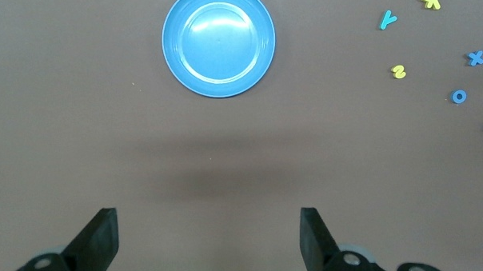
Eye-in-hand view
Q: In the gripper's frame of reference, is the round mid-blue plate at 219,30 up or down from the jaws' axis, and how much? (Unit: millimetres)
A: up by 147
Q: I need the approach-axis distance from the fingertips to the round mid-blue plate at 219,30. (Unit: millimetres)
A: 404
